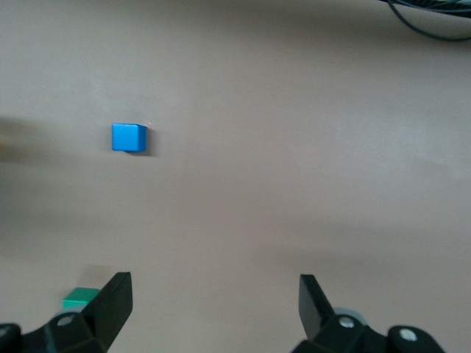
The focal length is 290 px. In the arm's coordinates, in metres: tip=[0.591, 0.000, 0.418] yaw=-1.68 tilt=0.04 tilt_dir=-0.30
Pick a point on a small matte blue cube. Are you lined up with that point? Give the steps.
Small matte blue cube: pixel (128, 136)
Going straight down, the gripper lands at: (228, 191)
Error right in the image ≈ -0.180 m
Error up in the image ≈ 0.111 m
Image right, in the arm's axes = (cos(yaw), sin(yaw)) = (cos(-1.68), sin(-1.68)) = (-0.109, -0.994)
Image up, in the arm's axes = (-sin(yaw), cos(yaw)) = (0.994, -0.109)
Move = error right · image right + error up · image up = -0.180 · (-0.109, -0.994) + 0.111 · (0.994, -0.109) = (0.130, 0.167) m
New position = tip + move = (0.591, 0.000) + (0.130, 0.167) = (0.721, 0.167) m
Distance to move = √(0.130² + 0.167²) = 0.212 m
Lined up (within 0.02 m)? 0.212 ≥ 0.02, so no
